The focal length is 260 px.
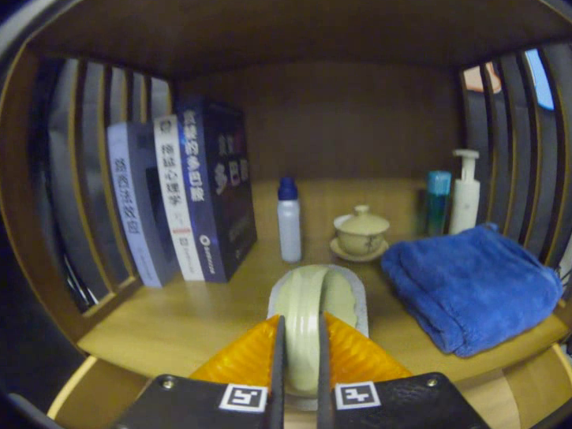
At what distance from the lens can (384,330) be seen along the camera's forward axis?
21.7 cm

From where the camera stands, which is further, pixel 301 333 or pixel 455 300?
pixel 455 300

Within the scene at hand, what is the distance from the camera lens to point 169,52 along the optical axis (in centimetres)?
26.6

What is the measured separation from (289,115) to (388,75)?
7.80 inches

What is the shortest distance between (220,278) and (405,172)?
1.196ft

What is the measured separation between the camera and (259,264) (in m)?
0.386

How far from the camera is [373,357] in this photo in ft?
0.284

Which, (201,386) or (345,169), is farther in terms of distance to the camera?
(345,169)

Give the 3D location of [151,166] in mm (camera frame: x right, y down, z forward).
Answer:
(-180, -73, 308)

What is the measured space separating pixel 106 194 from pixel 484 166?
560mm

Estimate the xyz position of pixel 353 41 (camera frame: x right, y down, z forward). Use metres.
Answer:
(0.091, -0.287, 0.281)

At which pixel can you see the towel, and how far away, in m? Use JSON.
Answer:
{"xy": [471, 284], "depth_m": 0.184}

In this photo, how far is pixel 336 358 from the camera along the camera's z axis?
9.1 centimetres

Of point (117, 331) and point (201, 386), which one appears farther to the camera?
point (117, 331)

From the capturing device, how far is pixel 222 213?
0.328 m

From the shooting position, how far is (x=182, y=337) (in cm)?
22.3

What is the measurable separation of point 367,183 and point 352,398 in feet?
1.367

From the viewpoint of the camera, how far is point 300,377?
106 millimetres
